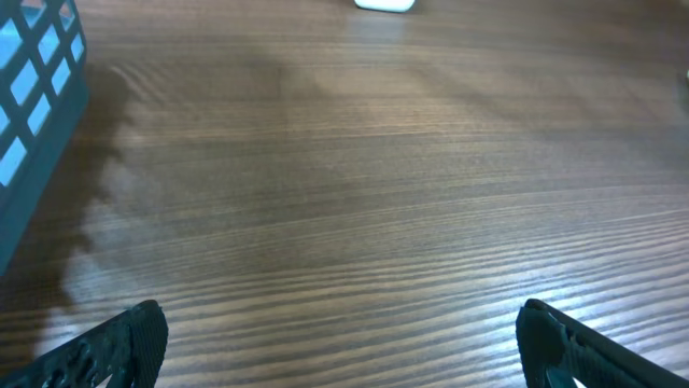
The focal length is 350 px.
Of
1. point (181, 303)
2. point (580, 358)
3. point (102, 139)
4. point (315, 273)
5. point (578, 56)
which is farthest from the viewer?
point (578, 56)

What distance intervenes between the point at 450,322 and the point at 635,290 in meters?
0.170

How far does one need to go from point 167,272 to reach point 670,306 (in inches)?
14.74

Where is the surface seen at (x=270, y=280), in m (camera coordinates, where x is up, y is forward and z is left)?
(-0.055, 0.224, 0.048)

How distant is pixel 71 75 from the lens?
24.0 centimetres

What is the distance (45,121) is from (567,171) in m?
0.429

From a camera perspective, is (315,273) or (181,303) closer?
(181,303)

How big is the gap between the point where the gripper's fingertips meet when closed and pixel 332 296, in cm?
13.4

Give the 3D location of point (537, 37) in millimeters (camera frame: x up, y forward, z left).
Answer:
(239, 523, -290)

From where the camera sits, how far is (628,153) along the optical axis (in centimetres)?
38.9

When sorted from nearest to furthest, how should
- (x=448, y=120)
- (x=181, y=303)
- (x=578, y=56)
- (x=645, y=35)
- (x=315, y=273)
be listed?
(x=181, y=303), (x=315, y=273), (x=448, y=120), (x=578, y=56), (x=645, y=35)

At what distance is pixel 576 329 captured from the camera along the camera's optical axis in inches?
2.93

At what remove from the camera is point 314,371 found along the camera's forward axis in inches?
7.80

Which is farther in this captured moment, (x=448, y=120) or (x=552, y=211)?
(x=448, y=120)

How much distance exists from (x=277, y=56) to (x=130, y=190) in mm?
205

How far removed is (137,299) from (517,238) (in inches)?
10.87

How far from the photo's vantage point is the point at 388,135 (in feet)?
1.078

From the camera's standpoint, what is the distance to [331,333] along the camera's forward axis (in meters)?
0.212

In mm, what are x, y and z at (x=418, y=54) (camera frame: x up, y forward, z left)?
(172, 426, -89)

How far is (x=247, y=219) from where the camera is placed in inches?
9.70

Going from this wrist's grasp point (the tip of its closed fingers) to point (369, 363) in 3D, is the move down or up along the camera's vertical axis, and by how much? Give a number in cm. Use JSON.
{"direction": "down", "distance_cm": 6.6}

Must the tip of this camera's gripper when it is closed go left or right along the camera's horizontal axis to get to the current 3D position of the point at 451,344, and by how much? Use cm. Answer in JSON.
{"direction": "right", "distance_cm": 6.9}

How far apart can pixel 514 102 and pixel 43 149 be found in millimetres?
436

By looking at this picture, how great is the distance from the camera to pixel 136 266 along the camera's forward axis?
0.695 feet

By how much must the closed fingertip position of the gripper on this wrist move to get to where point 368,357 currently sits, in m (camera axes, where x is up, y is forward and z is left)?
(-0.063, 0.113, -0.015)

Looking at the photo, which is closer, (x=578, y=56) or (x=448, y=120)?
(x=448, y=120)

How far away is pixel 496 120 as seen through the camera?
377 mm
